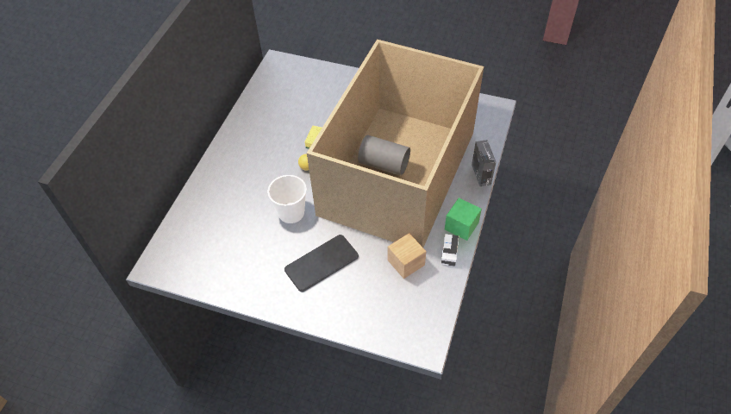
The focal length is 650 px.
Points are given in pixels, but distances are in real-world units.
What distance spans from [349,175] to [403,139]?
1.145 ft

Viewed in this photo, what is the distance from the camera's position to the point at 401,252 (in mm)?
1379

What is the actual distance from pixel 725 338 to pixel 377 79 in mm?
1333

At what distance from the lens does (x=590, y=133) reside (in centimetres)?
249.2

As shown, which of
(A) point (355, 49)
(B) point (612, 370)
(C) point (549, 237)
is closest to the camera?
(B) point (612, 370)

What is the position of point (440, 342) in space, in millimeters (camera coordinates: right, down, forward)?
(150, 273, 1318)

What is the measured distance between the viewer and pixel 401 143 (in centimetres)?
163.3

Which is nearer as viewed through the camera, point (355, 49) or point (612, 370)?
point (612, 370)

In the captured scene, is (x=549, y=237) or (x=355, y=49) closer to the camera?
(x=549, y=237)

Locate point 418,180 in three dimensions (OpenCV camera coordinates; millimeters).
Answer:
(127, -63, 1562)

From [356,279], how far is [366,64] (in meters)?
0.490

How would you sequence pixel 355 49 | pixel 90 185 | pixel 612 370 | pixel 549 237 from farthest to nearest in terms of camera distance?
pixel 355 49 > pixel 549 237 > pixel 90 185 > pixel 612 370

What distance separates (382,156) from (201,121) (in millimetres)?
483

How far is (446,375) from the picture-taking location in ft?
6.357

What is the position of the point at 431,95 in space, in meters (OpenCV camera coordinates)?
(0.161, -0.272, 1.597)

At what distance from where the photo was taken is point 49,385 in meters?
1.949

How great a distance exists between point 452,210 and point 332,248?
27.7cm

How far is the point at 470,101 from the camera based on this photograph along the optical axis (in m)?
1.441

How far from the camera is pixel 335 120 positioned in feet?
4.645

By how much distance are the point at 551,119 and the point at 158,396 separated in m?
1.717

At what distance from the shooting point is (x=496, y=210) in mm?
2288

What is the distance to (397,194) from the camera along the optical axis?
4.326ft

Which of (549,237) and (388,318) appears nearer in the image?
(388,318)
